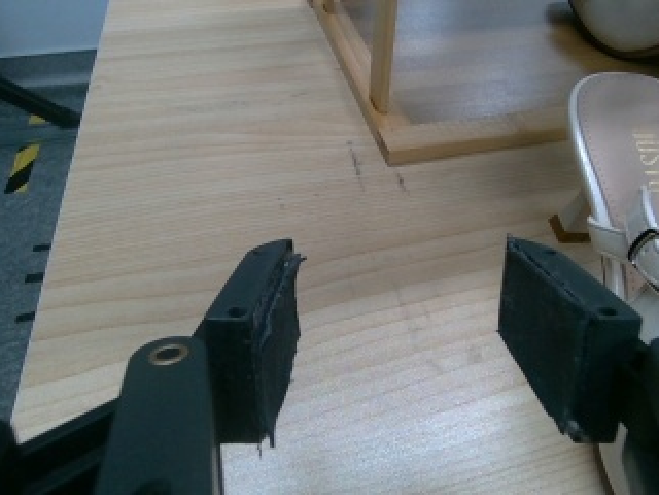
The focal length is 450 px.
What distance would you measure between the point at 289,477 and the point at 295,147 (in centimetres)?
17.1

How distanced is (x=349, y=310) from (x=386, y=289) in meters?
0.019

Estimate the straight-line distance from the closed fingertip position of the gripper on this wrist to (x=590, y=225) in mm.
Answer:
81

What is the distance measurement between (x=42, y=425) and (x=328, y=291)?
11.2cm

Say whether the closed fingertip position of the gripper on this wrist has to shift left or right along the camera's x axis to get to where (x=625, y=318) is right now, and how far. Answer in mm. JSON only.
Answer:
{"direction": "right", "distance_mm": 31}

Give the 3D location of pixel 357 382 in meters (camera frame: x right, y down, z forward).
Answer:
(0.011, 0.050, 0.166)

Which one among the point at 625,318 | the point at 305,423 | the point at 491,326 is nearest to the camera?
the point at 625,318

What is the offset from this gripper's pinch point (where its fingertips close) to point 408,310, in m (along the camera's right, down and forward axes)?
(0.018, 0.019, 0.072)

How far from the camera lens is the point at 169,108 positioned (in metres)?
0.280

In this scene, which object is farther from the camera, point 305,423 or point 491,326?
point 491,326

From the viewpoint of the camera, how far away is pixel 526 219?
21.7 centimetres

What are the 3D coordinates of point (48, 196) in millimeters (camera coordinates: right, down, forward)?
(-643, -116, 1054)

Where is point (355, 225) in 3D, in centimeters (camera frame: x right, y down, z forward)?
(1.3, -1.0, 21.6)

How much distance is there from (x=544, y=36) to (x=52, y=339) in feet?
1.216

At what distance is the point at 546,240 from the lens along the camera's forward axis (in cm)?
20.9

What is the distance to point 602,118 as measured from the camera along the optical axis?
16.1cm

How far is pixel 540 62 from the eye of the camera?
1.009 feet

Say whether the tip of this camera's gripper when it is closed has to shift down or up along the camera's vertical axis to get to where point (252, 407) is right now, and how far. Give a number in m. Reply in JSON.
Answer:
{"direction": "down", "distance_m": 0.019}

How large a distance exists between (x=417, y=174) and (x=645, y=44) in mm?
205

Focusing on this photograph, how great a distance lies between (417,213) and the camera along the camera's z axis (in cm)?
22.0

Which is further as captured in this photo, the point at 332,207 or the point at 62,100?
the point at 62,100

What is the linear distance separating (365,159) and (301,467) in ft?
0.522

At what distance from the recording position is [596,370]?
70mm

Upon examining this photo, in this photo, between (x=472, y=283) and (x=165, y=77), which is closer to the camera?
(x=472, y=283)

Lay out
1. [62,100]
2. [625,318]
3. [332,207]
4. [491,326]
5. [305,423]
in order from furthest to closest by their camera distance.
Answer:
[62,100] → [332,207] → [491,326] → [305,423] → [625,318]

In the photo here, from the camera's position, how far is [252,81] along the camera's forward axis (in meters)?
0.299

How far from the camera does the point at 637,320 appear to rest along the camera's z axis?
0.067 m
